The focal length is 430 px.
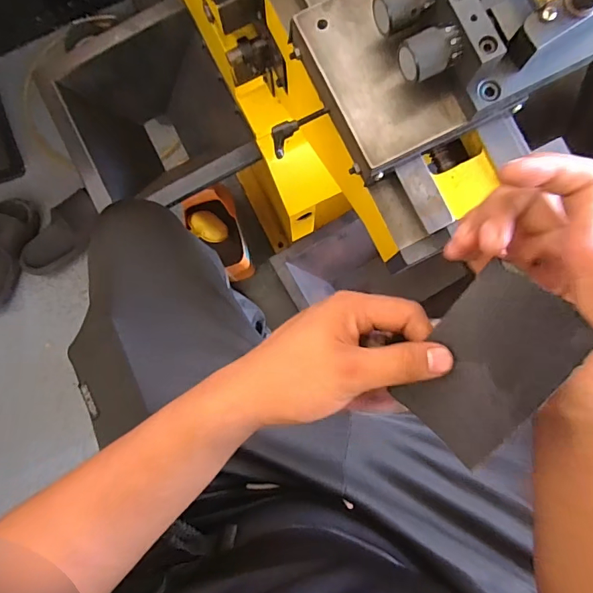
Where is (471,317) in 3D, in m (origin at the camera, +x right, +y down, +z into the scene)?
(0.102, 0.013, 0.248)

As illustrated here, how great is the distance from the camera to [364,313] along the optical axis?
0.866ft

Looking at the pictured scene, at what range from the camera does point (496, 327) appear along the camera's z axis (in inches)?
9.25

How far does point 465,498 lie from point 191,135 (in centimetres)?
69.5

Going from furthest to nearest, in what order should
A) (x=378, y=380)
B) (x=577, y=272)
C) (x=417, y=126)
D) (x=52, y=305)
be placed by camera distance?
(x=52, y=305) → (x=417, y=126) → (x=378, y=380) → (x=577, y=272)

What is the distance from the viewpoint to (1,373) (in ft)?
3.42

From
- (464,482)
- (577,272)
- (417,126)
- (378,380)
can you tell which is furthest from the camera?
(464,482)

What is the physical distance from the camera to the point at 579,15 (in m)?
0.33

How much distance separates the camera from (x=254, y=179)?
3.442 ft

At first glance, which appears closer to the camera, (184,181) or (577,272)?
(577,272)

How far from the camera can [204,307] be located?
0.44m

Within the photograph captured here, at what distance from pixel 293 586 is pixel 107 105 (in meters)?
0.70

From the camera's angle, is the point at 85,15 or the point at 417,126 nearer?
the point at 417,126

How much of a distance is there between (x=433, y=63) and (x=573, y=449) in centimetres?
28.1

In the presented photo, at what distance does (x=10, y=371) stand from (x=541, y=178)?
119.9 cm

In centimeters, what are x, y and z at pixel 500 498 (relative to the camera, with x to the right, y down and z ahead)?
(19.9, 19.7, 40.7)

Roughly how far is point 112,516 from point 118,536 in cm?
1.5

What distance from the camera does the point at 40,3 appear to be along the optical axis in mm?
1004

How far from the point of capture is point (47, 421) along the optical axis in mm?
1099

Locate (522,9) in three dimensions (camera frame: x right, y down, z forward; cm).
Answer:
(17.2, -21.7, 33.2)

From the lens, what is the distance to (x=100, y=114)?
677mm

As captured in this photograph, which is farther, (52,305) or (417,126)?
(52,305)

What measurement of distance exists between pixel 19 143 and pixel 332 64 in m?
0.97
